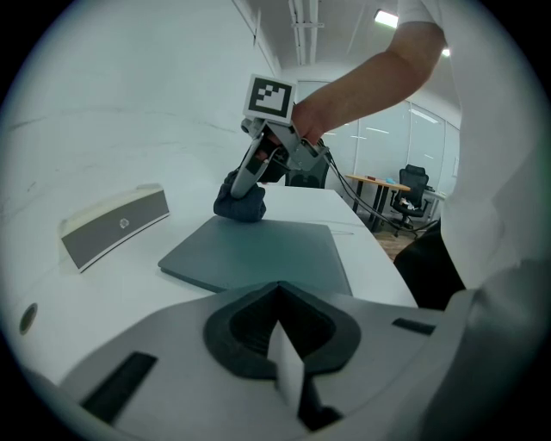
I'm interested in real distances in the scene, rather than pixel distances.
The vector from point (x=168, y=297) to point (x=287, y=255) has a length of 136 mm.
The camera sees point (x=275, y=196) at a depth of 394 mm.
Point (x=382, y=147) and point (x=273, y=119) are 2400 mm apart.
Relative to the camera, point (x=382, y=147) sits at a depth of 1535 mm.
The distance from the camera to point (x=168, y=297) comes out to 94 mm.
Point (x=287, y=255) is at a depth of 148 mm.
